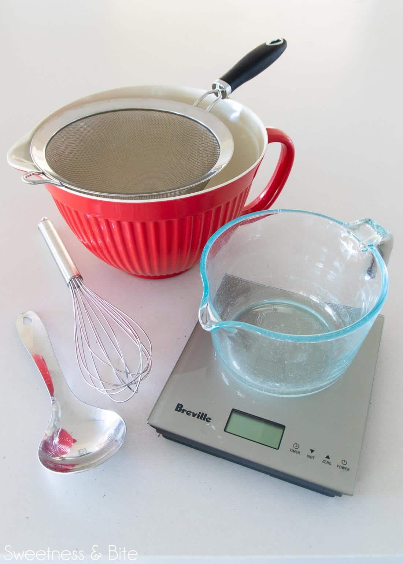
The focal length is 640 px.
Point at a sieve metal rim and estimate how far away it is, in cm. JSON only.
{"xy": [130, 104], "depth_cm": 69.7}
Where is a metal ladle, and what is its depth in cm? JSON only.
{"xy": [70, 414], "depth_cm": 57.5}
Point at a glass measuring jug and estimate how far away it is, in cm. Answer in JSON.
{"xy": [292, 296], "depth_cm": 66.9}
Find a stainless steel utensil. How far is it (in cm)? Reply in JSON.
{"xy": [142, 140], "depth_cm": 69.3}
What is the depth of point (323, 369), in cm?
56.7
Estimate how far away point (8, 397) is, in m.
0.596
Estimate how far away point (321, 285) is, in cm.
67.4
